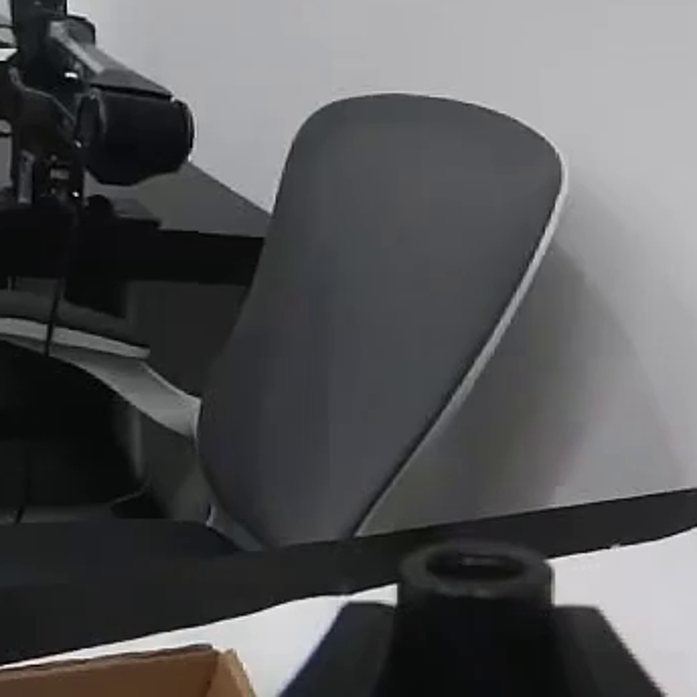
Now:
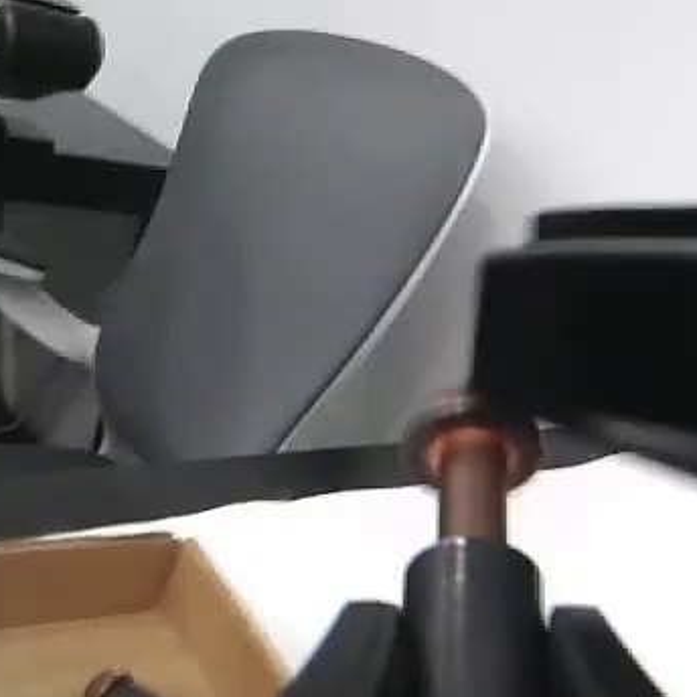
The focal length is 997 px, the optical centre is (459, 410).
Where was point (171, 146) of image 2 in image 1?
[268, 216]
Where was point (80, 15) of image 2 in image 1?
[171, 99]
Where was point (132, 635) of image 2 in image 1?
out of view
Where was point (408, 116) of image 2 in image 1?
[486, 178]
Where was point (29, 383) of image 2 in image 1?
[153, 450]
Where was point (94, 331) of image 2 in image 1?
[196, 404]
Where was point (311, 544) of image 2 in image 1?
hidden
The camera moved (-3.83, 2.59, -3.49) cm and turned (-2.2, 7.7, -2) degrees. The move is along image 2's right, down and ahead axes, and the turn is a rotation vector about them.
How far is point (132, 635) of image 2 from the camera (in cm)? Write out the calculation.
Match in image 1: out of view, so can't triangulate
Depth: about 44.5 cm
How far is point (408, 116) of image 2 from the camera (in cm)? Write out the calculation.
Match in image 1: (486, 178)
Lens distortion: small
Without the rotation = (486, 178) rotated by (2.2, -7.7, 2) degrees = (360, 135)
Disparity in x = 360 - 408 = -48 px
Pixels from centre = 360 - 459 = -99 px
Depth = (focal length * move right - pixels from centre * move ahead) / disparity = (997 * (-3.83) - (-99) * (-3.49)) / (-48) = (-3818.51 - 345.51) / (-48) = -4164.02 / (-48) = 86.8 cm
